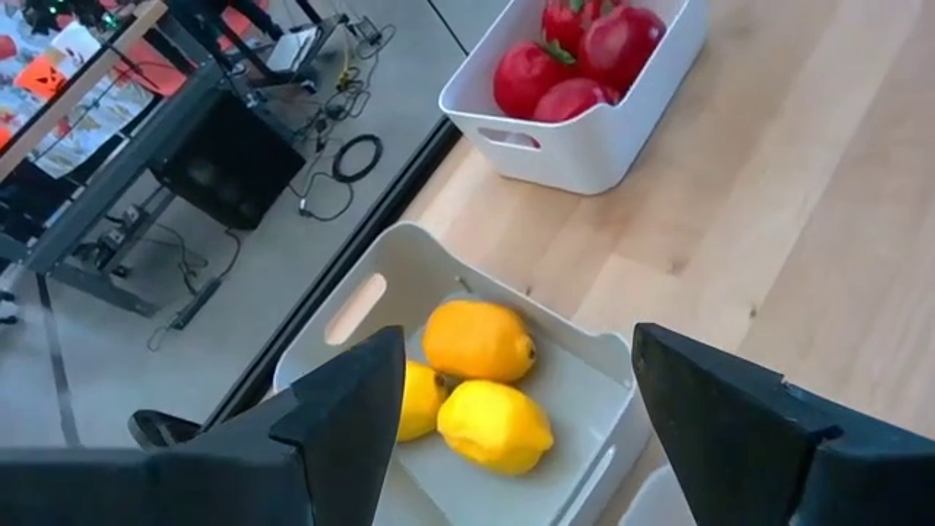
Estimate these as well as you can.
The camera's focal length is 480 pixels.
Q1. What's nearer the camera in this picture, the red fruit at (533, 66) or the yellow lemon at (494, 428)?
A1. The yellow lemon.

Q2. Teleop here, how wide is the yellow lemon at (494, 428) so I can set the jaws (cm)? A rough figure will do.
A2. Around 6 cm.

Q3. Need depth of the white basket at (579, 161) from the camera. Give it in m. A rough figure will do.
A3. Around 0.32 m.

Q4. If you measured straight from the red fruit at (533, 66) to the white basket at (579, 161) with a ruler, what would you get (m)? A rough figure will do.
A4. Around 0.09 m.

